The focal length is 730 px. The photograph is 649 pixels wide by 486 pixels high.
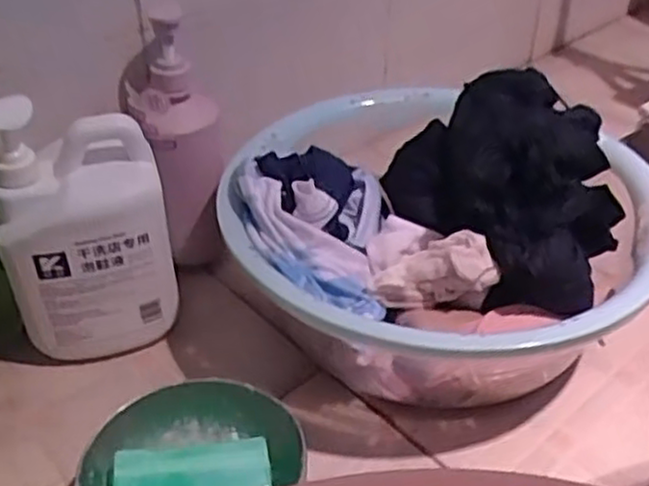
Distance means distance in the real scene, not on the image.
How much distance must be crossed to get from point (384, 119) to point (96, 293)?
390 mm

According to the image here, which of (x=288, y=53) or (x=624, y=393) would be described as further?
(x=288, y=53)

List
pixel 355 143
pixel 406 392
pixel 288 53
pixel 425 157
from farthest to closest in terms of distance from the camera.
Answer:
1. pixel 288 53
2. pixel 355 143
3. pixel 425 157
4. pixel 406 392

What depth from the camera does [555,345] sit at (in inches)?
19.82

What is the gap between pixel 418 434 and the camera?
0.601 meters

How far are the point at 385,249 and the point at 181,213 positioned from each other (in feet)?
0.665

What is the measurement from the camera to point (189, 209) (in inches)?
27.69

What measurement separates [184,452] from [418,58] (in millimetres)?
764

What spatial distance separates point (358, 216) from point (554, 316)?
0.663 feet

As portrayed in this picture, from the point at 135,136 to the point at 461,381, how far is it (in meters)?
0.331

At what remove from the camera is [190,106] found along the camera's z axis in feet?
2.198

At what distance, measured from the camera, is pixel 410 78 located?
1.156 m

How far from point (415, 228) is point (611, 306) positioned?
0.182 m

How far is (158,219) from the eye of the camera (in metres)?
0.610

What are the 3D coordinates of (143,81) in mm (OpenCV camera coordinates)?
(-169, -151, 686)

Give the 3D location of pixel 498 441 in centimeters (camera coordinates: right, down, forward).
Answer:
(14.2, 16.1, 59.8)

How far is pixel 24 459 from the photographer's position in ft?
1.917

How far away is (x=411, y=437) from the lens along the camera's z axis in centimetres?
59.7

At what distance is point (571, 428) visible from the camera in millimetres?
613

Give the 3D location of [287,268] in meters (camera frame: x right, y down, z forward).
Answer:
(-0.029, 0.020, 0.578)

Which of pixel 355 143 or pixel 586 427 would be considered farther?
pixel 355 143

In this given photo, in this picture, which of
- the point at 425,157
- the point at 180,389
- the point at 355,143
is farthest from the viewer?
the point at 355,143

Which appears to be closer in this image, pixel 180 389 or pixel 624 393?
pixel 180 389
